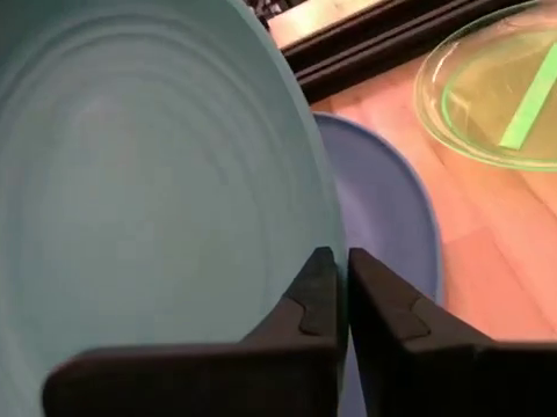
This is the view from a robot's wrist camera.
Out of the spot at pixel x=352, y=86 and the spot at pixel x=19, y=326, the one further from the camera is the spot at pixel x=352, y=86.
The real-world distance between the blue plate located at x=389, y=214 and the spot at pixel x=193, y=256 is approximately ten centimetres.
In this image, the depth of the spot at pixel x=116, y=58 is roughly fifteen centimetres.
